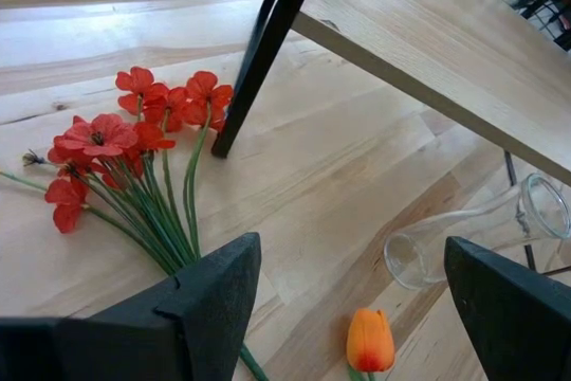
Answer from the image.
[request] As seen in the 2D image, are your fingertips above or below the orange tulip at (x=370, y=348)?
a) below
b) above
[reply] b
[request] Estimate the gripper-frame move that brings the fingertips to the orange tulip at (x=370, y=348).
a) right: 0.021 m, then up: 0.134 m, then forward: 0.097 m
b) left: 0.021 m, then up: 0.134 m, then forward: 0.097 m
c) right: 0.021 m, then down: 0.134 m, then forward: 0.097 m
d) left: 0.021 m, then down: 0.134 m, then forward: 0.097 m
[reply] c
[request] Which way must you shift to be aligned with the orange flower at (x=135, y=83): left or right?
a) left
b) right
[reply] a
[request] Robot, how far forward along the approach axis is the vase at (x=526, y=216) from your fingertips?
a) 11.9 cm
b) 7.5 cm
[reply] a
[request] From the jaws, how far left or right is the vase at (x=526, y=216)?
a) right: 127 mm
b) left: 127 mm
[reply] a
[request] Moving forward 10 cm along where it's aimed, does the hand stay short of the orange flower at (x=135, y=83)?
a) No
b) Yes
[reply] b
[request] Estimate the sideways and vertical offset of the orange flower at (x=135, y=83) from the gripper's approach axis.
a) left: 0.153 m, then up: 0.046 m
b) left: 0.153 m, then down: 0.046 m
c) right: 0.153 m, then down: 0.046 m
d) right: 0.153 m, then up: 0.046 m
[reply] a
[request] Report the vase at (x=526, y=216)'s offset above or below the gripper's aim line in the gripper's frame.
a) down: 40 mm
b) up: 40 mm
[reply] a
